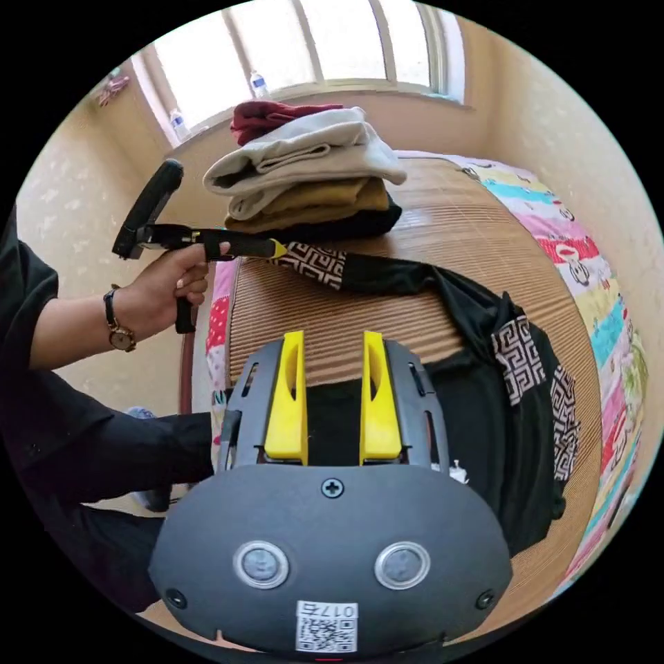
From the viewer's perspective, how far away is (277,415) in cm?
7.1

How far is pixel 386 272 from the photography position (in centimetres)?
24.6

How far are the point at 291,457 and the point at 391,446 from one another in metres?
0.035

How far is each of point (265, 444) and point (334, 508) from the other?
33mm

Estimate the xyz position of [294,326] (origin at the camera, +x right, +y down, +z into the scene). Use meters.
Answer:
(-0.053, -0.019, 0.270)

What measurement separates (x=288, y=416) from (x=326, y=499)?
0.035m

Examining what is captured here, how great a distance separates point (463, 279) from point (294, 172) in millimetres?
249

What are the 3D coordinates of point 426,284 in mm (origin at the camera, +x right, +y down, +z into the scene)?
(127, -75, 237)

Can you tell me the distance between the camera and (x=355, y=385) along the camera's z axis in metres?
0.205

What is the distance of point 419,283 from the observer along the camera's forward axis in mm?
238

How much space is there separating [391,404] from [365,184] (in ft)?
0.840

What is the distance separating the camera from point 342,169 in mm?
168

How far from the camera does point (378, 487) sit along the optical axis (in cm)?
4.3

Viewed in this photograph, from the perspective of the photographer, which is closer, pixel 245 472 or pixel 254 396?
pixel 245 472

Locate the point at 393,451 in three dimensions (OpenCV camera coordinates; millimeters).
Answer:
(21, 38, 59)

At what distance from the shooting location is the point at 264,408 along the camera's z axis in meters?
0.072

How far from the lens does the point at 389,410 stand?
0.236ft

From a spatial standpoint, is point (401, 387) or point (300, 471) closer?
point (300, 471)

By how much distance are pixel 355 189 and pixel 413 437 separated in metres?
0.248

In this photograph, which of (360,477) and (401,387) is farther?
(401,387)

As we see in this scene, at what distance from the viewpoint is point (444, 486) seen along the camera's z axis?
41 mm
